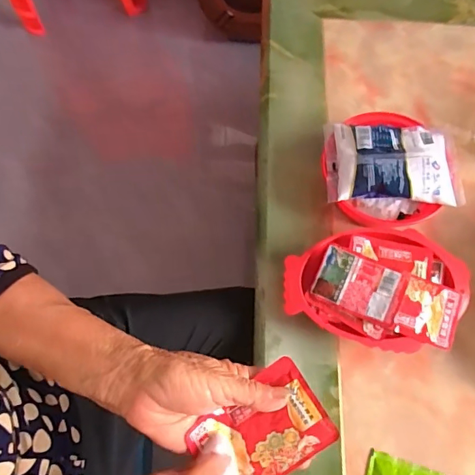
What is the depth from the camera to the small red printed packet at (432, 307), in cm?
51.7
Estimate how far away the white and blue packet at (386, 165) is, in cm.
57.9
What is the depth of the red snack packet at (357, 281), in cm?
52.0
